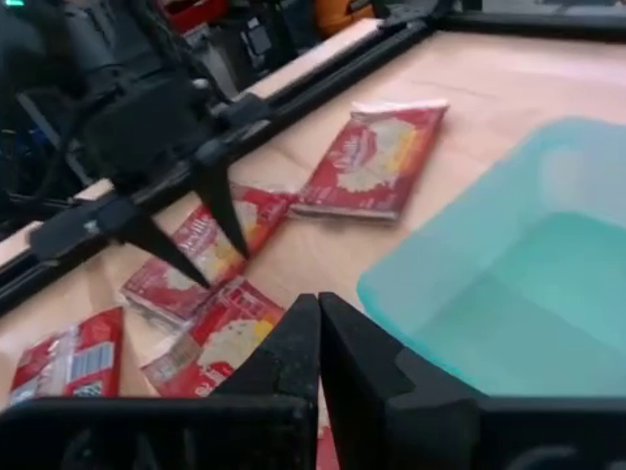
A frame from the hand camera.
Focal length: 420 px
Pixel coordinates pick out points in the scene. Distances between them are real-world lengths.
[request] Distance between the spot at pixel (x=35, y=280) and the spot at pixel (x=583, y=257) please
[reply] 501 mm
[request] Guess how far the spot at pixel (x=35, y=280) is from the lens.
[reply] 436 mm
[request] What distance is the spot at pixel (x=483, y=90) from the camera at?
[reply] 455 mm
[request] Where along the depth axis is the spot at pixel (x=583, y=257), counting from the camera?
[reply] 281 mm
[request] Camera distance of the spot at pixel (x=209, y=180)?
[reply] 284 mm
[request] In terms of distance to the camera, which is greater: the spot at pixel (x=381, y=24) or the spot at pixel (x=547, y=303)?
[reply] the spot at pixel (x=381, y=24)
